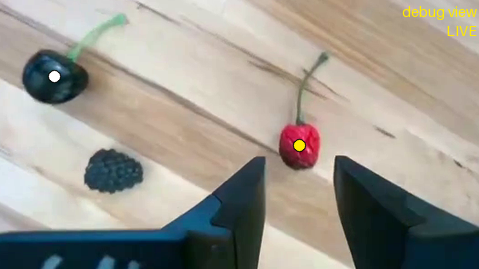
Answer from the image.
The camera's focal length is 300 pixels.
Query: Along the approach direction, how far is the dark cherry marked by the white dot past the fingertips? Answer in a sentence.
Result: To be level with the dark cherry marked by the white dot, the gripper must still advance 35 millimetres.
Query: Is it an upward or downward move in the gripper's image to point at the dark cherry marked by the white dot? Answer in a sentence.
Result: Seen from the hand camera, aiming at the dark cherry marked by the white dot calls for a shift up.
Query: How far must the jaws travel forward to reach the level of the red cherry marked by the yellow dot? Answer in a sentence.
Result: Along the gripper's pointing direction, the red cherry marked by the yellow dot lies ahead of the fingertips by 25 millimetres.
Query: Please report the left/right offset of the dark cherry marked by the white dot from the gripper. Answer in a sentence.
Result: I need to move sideways to line up with the dark cherry marked by the white dot, and the move is 111 millimetres to the left.
